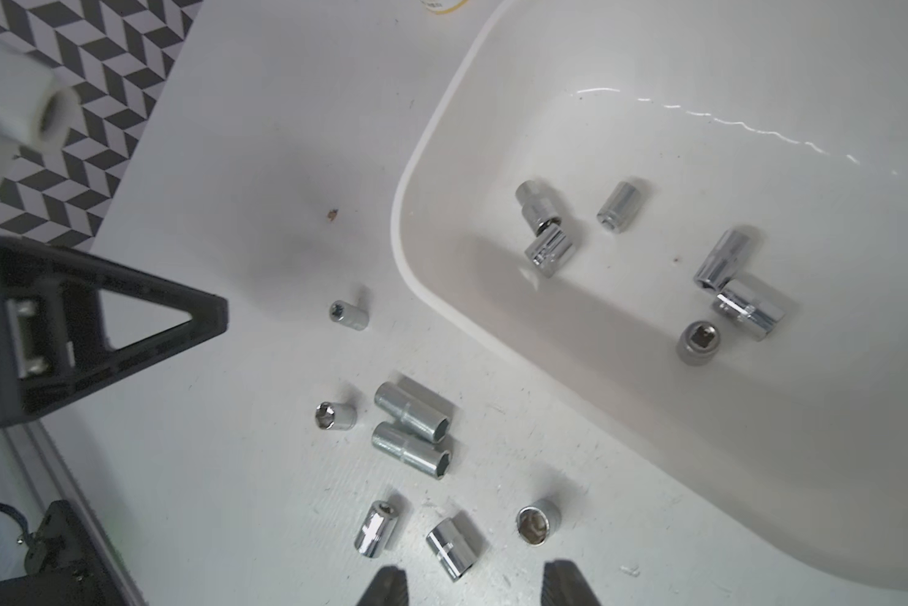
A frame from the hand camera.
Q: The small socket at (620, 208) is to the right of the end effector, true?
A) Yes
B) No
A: A
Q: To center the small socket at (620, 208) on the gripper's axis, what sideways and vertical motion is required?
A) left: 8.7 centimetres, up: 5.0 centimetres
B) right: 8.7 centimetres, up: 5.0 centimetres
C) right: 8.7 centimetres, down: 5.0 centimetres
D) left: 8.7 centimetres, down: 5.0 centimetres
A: B
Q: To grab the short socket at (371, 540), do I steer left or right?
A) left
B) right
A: A
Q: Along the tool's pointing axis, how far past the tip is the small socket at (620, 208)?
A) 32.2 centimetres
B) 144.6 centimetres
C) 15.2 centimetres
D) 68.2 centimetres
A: C
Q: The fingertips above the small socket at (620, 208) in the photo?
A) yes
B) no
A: B
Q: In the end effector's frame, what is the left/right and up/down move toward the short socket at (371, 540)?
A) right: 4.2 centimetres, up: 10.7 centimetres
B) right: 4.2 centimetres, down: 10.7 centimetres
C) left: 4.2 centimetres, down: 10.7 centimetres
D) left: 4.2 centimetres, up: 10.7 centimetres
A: C
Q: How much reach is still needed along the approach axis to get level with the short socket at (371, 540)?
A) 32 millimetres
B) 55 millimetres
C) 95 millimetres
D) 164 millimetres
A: C
